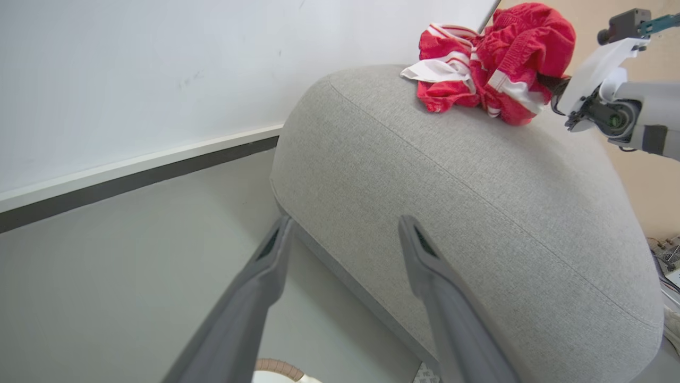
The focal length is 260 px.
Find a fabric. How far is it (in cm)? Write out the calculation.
Location: (475, 69)
Edges: (419, 47), (564, 70)
Size in pixels = √((564 − 419)² + (70 − 47)²) = 147 px
True size ≈ 19.9 cm
Depth = focal length × true size / size in pixels = 260 × 19.9 / 147 = 35.2 cm
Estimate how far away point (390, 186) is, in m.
0.320
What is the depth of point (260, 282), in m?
0.075
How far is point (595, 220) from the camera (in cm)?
29.3
